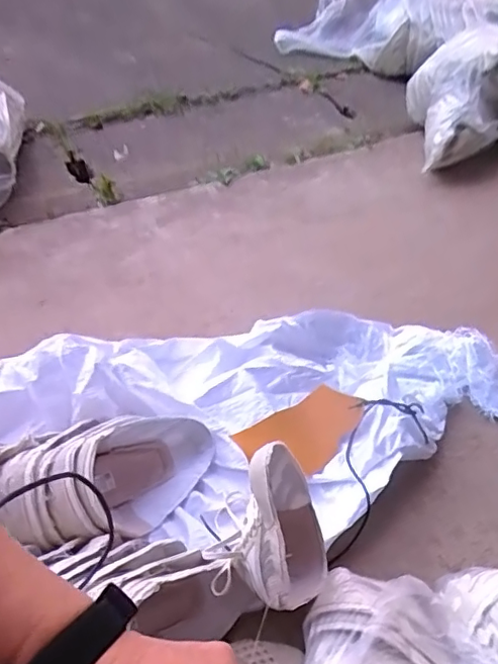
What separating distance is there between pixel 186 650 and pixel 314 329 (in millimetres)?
832

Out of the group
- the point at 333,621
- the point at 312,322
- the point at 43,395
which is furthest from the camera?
the point at 312,322

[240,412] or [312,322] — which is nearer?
[240,412]

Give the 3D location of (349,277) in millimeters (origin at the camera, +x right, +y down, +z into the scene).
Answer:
(208, -102, 1209)

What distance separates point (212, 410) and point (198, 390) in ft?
0.233

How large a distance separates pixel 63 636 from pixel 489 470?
0.801 metres

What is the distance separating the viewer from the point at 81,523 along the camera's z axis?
2.364 ft

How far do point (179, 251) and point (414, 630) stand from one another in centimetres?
90.5

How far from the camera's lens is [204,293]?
1206 mm

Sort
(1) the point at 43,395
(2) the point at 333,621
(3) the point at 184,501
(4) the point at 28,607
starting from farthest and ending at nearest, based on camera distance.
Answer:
(1) the point at 43,395
(3) the point at 184,501
(2) the point at 333,621
(4) the point at 28,607

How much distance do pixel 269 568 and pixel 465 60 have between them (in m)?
1.388

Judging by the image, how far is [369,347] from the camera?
107.6 centimetres

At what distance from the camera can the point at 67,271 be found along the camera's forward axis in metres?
1.184

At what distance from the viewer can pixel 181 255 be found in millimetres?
1260

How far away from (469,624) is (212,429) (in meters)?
0.474

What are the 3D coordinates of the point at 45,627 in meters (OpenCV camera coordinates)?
(-0.095, 0.136, 0.249)

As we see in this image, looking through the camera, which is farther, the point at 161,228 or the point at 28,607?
the point at 161,228

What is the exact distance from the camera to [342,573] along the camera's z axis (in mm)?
672

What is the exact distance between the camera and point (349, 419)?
2.843 feet

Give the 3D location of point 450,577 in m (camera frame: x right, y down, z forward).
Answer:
(0.259, 0.315, 0.668)

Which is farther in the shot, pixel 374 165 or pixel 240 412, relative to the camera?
pixel 374 165

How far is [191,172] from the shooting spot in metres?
1.609

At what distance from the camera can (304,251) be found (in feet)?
4.207
